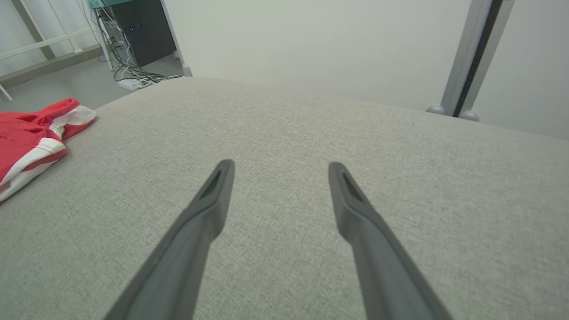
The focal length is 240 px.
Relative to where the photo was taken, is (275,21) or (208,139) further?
(275,21)

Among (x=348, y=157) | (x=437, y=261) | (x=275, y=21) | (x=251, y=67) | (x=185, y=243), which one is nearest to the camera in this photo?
(x=185, y=243)

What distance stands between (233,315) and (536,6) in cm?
62.5

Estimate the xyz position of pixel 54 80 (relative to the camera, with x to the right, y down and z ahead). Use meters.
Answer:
(-2.066, -0.709, 2.039)

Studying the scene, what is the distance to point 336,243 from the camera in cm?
17.6

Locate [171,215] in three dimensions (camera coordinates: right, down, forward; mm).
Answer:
(-101, 50, 214)

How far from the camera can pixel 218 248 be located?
0.605ft

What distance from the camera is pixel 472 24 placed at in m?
0.437

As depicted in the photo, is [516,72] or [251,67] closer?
[516,72]

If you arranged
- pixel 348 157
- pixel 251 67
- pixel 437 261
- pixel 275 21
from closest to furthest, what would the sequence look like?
1. pixel 437 261
2. pixel 348 157
3. pixel 275 21
4. pixel 251 67

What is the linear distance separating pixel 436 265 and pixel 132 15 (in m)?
2.393

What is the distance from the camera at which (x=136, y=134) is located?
1.102 feet

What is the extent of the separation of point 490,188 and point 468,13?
41.5 centimetres

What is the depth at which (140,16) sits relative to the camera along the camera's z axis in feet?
6.067

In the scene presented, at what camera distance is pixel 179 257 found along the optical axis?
64 millimetres

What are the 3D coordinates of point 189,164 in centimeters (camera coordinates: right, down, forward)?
(-10.5, 0.5, 26.5)

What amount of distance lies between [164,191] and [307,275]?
0.162m

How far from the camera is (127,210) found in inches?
8.88

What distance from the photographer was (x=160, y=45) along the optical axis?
206.1cm

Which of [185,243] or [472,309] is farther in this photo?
[472,309]

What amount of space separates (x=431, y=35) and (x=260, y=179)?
19.50 inches

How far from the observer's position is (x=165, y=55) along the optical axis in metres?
2.142

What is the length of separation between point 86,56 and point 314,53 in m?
2.954
